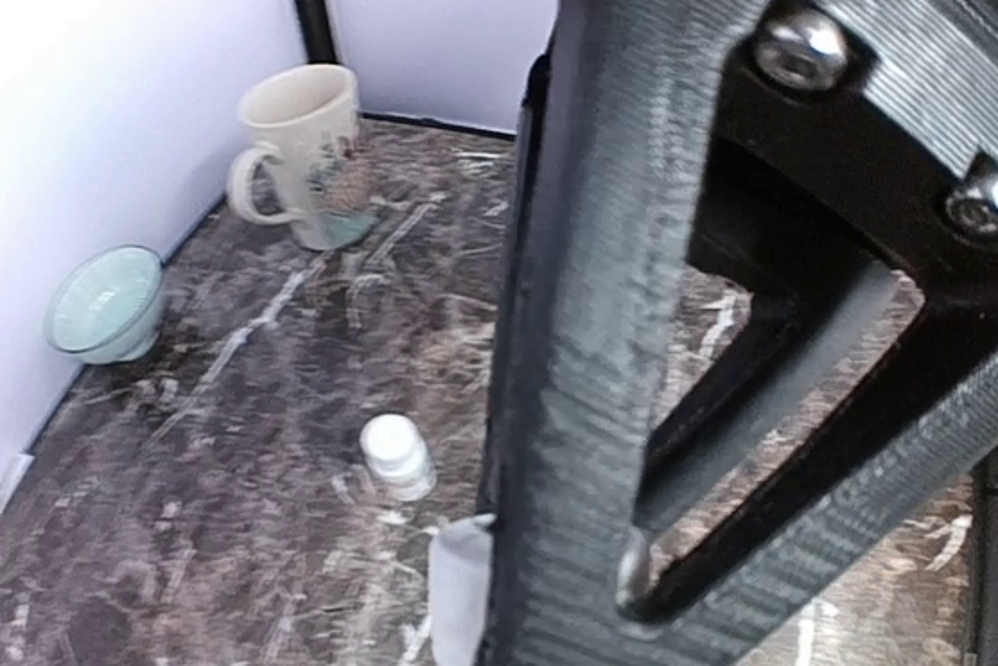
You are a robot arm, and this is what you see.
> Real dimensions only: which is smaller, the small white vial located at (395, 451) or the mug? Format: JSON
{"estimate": "small white vial"}
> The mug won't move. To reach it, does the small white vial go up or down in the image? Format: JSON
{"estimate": "up"}
